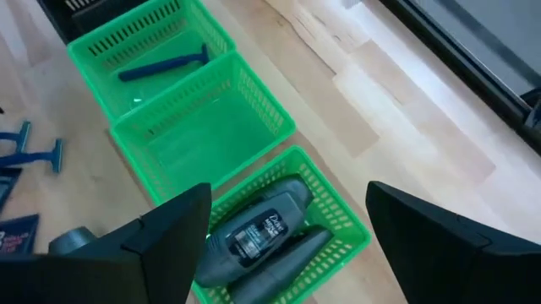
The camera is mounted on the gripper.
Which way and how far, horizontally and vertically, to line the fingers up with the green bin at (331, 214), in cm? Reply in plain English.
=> Needs 5.1 cm right and 9.8 cm down to point at the green bin at (331, 214).
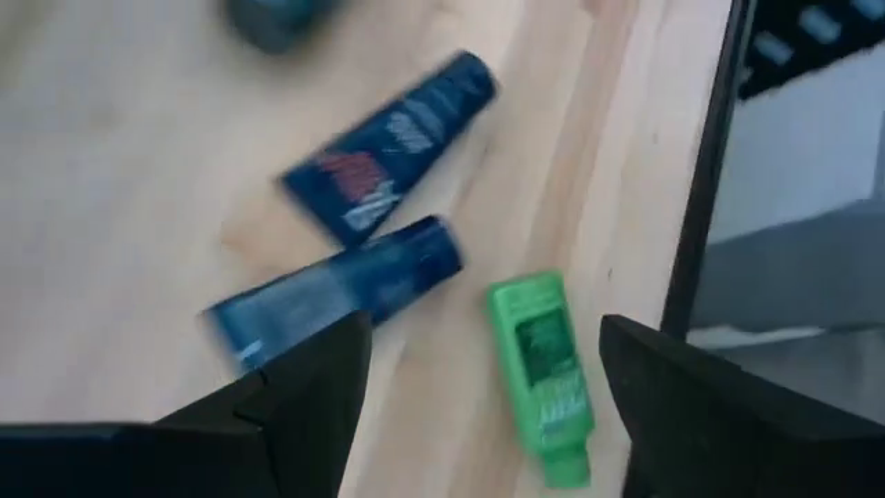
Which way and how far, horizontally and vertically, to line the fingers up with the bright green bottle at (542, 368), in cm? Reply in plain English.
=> Needs 3.2 cm right and 6.0 cm down to point at the bright green bottle at (542, 368).
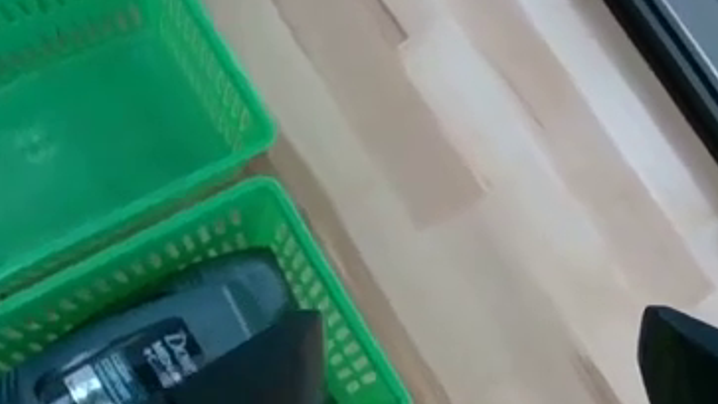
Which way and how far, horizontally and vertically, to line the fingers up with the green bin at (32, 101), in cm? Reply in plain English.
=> Needs 19.5 cm left and 1.1 cm up to point at the green bin at (32, 101).
